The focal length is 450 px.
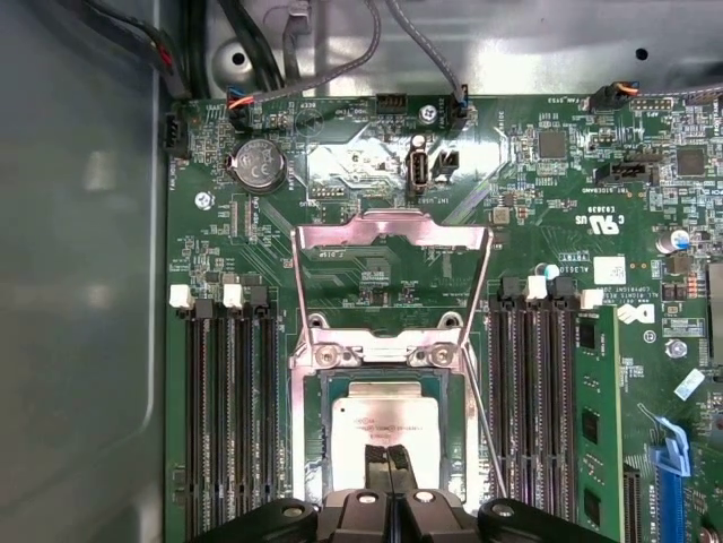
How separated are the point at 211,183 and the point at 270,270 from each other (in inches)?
1.76

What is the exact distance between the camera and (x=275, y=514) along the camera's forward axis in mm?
98

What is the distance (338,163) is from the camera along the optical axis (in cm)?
18.8

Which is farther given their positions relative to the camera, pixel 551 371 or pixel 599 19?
pixel 599 19

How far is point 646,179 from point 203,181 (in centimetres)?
18.4

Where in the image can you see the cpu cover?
[389,232]

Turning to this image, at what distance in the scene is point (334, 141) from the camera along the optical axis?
18.8 centimetres

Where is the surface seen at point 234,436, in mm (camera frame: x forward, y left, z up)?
(181, 52, -65)

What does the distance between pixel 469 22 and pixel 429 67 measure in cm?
2.8

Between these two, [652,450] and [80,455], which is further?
[652,450]

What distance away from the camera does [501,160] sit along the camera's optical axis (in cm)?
18.7

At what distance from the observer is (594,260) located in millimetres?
184

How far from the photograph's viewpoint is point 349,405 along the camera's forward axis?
175 millimetres

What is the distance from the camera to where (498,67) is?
203 mm

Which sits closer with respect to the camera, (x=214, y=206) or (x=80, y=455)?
(x=80, y=455)

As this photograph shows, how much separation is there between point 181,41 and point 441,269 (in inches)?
6.14

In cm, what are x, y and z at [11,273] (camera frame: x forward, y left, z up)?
(10.9, 8.6, 0.1)

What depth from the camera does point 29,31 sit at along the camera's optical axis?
0.381ft
